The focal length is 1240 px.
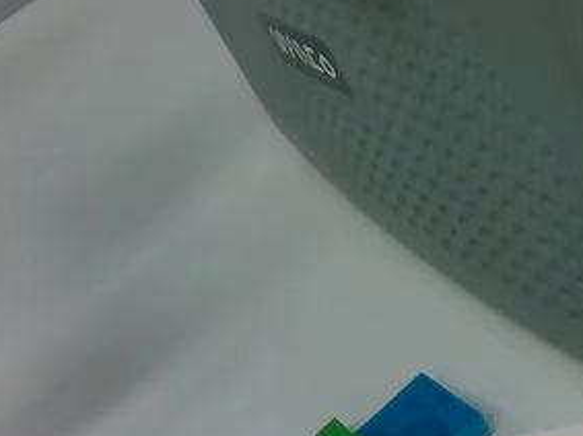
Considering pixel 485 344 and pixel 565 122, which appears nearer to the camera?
pixel 565 122

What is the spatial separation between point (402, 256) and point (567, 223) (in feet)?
0.513

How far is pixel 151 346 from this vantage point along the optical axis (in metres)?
0.498

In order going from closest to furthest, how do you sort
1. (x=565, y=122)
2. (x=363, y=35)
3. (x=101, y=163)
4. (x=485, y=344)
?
(x=565, y=122)
(x=363, y=35)
(x=485, y=344)
(x=101, y=163)

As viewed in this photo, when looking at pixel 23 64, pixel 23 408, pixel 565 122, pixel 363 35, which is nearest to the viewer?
pixel 565 122

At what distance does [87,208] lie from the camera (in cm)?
59.6

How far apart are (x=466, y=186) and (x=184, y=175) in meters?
0.245

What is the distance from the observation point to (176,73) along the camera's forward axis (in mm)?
656

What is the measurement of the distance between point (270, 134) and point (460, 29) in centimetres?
28.5

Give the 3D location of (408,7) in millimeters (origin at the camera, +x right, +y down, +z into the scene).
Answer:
(28, -51, 302)

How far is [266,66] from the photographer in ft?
1.539

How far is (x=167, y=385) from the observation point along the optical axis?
47.6 cm

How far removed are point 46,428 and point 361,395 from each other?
136 mm

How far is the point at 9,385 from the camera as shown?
522 mm

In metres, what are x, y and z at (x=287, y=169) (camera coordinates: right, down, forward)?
(-0.002, -0.021, 0.544)

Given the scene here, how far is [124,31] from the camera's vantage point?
72.0 centimetres

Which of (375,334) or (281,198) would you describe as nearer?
(375,334)

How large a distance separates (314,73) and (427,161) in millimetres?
59

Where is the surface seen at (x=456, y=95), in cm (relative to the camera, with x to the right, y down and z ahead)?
(4.2, -3.1, 31.8)

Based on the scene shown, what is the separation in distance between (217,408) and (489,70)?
0.206m

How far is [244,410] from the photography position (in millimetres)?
447

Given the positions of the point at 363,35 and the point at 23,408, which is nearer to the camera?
the point at 363,35

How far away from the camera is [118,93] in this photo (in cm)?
66.7
